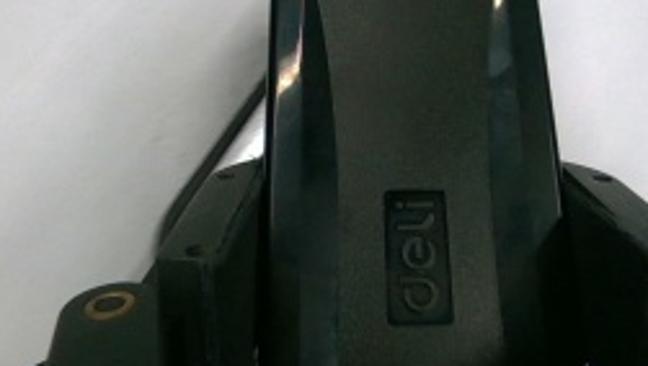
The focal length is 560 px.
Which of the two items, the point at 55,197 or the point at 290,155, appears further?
the point at 55,197

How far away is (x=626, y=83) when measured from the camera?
0.124 metres

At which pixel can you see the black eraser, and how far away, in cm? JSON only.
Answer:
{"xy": [414, 194], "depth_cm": 7.9}

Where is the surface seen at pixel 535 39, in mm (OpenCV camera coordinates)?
(33, -22, 85)

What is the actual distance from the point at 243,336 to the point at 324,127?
0.102 feet

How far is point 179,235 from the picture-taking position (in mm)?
73

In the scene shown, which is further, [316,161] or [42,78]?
[42,78]

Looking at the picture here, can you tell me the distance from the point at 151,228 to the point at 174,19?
53 mm

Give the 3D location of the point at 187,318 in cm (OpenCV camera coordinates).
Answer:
(-1.6, 1.6, 6.7)

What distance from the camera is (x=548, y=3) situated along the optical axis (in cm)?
13.1

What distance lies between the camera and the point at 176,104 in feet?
0.440

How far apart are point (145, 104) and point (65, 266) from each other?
1.59 inches

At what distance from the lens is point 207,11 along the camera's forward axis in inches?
5.53

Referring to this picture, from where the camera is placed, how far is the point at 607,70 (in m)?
0.125

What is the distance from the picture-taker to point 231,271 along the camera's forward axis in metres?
0.071

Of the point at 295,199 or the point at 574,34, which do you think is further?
the point at 574,34

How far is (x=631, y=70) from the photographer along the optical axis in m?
0.125
